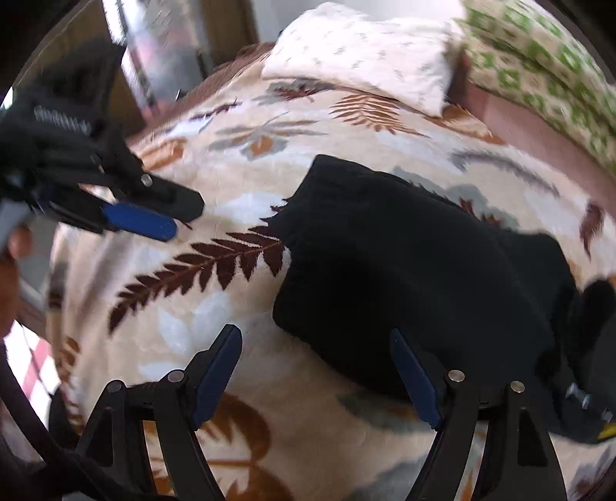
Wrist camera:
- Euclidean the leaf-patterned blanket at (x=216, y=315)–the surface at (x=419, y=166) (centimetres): 24.5
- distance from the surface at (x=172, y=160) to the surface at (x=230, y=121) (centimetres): 12.9
